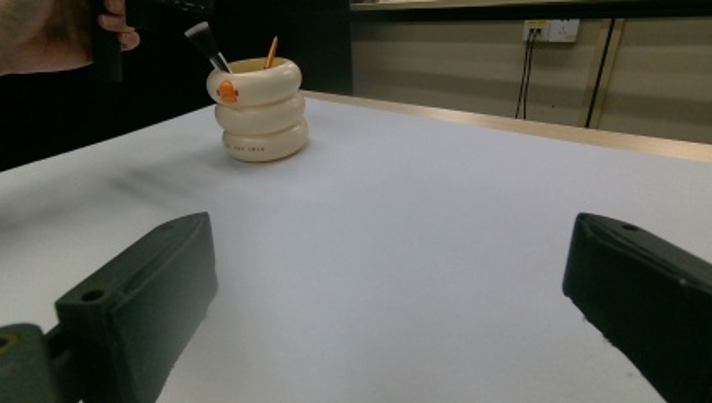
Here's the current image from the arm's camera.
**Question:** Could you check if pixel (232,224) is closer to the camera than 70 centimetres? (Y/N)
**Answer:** Y

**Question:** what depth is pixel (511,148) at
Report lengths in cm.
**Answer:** ~39.0 centimetres

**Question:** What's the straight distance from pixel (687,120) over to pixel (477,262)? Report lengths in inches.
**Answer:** ~55.5 inches

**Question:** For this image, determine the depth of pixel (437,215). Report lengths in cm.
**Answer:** ~29.6 centimetres

